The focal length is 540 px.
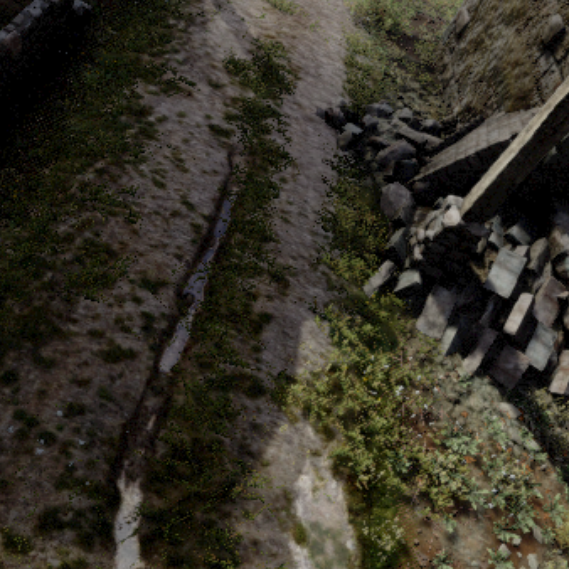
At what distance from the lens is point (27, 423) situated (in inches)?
178

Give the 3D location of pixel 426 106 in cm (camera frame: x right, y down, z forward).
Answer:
(293, -364, 1121)

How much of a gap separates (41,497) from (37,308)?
1.84 meters

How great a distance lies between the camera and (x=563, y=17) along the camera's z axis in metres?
8.29

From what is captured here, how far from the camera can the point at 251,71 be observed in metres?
9.44

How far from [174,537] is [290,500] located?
42.7 inches

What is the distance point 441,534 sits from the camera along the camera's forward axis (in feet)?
17.3

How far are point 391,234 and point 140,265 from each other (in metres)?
3.81

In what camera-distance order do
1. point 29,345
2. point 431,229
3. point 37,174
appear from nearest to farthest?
point 29,345, point 37,174, point 431,229

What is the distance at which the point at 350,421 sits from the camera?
5.67m

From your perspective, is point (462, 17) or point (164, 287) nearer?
point (164, 287)

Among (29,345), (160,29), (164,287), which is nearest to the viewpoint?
(29,345)

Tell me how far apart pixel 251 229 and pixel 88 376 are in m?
2.91

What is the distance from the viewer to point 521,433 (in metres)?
6.40

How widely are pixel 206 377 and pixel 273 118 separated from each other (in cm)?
496

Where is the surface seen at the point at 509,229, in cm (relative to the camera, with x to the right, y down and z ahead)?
(334, -80, 803)

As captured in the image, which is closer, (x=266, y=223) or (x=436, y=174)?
(x=266, y=223)

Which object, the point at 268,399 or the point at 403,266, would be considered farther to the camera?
the point at 403,266

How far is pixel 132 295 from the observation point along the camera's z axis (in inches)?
225

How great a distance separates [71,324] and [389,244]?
14.2 ft

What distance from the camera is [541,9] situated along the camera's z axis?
8932 millimetres

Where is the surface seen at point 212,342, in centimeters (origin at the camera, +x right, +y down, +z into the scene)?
(-76, 62, 571)

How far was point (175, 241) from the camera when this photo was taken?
643cm
